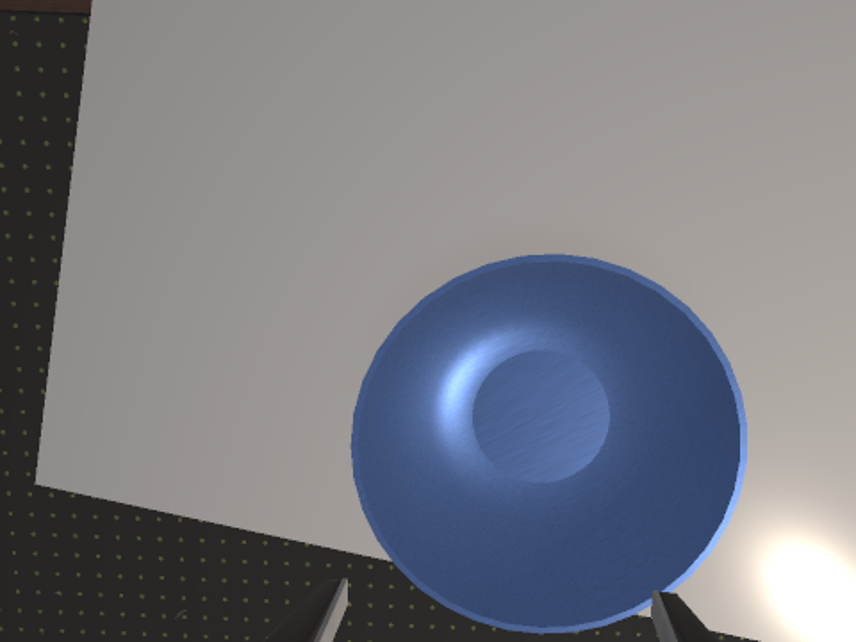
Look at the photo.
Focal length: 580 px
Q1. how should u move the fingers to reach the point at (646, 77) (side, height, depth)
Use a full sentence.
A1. The fingertips will meet the point at (646, 77) after a gripper-frame move of 6.7 centimetres to the right, 17.4 centimetres up and 13.9 centimetres forward.

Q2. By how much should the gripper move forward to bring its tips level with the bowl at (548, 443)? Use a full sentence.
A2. Moving straight along its axis, the tool tip reaches the level of the bowl after 12.7 centimetres.

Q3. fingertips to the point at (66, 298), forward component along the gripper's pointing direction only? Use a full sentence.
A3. The approach depth from the fingertips to the point at (66, 298) is about 13.0 centimetres.

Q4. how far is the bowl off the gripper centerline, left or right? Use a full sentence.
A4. The lateral offset of the bowl from the gripper fingertips is 2.3 centimetres to the right.

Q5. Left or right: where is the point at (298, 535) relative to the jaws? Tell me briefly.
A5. Measured against the claw, the point at (298, 535) lies left.

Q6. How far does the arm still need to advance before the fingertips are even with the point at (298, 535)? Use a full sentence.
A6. The axial distance from the jaws to the point at (298, 535) is 12.7 centimetres.

